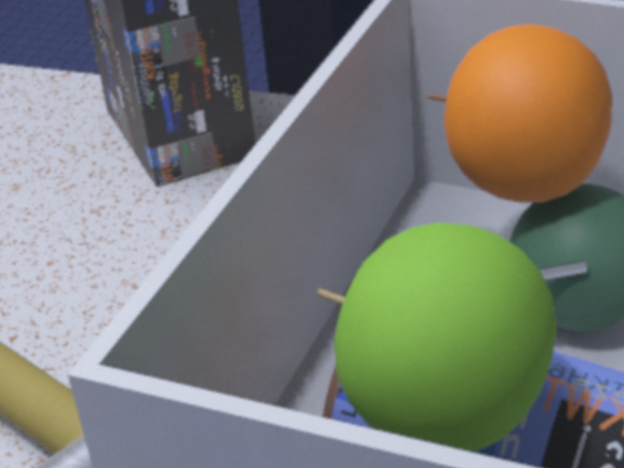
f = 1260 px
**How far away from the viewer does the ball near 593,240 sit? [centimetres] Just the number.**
52.6

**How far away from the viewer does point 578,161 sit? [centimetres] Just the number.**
51.1

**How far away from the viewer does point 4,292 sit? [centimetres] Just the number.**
63.0

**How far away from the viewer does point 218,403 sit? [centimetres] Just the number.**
38.2

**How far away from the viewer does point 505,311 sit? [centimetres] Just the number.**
38.1

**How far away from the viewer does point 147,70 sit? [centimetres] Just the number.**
65.2

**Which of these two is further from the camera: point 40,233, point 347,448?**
point 40,233

